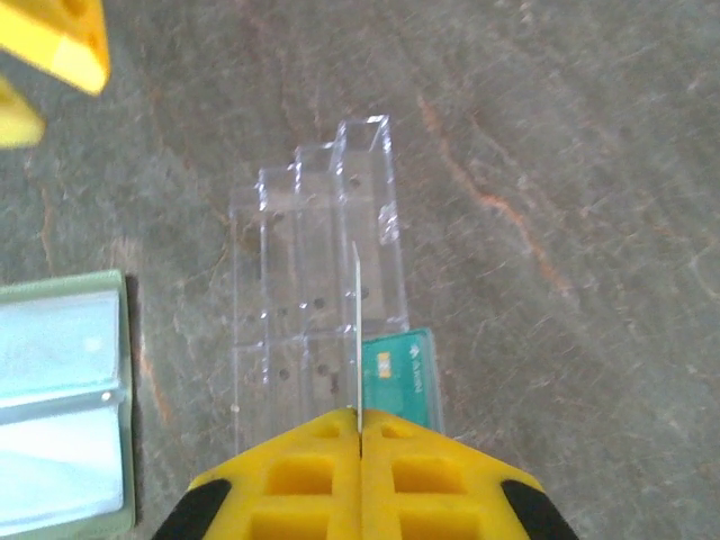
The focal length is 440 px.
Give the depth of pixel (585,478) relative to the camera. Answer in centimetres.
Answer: It's about 26.7 cm away.
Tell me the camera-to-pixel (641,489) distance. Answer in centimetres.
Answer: Estimated at 26.5 cm.
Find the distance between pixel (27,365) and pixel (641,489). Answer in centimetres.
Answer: I'd say 38.6 cm.
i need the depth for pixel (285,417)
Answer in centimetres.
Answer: It's about 27.2 cm away.
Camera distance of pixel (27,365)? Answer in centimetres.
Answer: Its depth is about 27.1 cm.
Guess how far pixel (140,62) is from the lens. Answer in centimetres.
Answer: 33.7 cm from the camera.
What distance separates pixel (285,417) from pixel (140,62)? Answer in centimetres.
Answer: The distance is about 28.8 cm.
